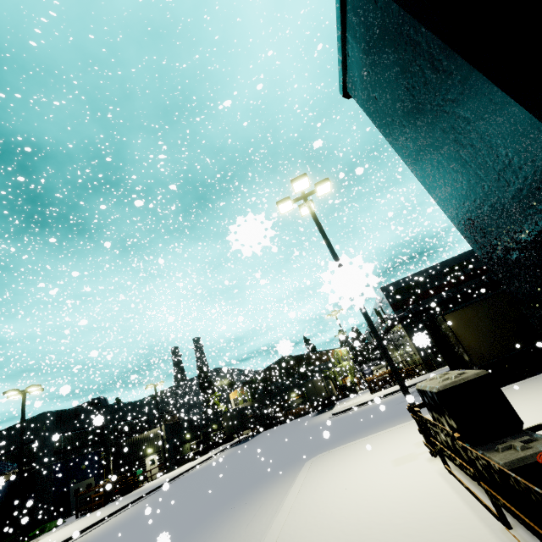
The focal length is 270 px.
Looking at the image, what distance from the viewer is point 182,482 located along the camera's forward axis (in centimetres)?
2200

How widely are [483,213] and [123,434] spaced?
45155 millimetres

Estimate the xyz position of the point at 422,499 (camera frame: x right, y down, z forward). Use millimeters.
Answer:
(2979, 4497, 5340)

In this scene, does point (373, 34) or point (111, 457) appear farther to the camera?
point (111, 457)

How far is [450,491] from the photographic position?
5.24 m

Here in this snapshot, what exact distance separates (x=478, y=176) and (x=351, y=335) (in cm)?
665

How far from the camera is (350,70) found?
2.38 metres

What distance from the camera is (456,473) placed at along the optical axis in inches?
229

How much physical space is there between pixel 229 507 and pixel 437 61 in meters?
14.0

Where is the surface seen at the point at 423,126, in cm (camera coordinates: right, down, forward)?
(99, -94, 176)

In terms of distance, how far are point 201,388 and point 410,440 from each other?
161 ft

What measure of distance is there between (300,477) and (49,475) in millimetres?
31265

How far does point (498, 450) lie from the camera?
4.12m

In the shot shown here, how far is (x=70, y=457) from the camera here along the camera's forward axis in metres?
29.2

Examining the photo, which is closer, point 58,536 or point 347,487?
point 347,487

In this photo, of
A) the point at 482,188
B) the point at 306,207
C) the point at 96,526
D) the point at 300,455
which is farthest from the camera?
the point at 96,526

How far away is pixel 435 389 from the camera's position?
5148mm

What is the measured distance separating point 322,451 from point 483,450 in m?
11.5

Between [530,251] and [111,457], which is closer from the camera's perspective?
[530,251]

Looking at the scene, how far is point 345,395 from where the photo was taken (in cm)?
4044

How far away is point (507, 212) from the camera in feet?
4.63

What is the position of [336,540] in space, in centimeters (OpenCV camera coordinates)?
(123, 504, 506)

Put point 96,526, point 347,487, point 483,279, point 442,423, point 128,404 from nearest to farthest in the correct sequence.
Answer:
point 442,423 → point 347,487 → point 96,526 → point 483,279 → point 128,404
